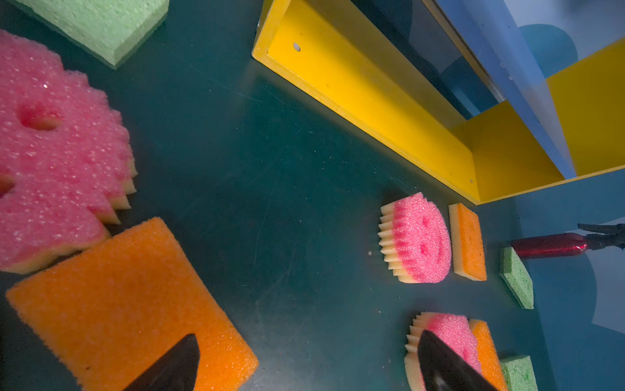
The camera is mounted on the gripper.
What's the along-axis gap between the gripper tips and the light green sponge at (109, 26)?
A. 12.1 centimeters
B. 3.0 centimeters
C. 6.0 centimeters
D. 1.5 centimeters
A

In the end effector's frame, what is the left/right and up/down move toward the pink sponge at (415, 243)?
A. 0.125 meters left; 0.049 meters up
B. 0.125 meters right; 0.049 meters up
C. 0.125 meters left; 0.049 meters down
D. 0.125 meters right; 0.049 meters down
D

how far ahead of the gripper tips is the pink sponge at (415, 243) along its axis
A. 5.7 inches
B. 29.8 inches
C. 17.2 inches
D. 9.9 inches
A

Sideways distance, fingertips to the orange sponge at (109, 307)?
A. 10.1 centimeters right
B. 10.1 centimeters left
B

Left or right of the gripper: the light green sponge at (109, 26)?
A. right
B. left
B

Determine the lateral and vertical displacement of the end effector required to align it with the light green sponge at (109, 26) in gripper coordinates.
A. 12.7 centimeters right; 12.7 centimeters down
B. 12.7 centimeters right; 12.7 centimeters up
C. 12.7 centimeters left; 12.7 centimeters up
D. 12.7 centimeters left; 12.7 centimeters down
C

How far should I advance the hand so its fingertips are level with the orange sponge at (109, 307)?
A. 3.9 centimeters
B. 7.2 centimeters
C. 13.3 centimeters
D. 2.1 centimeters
D

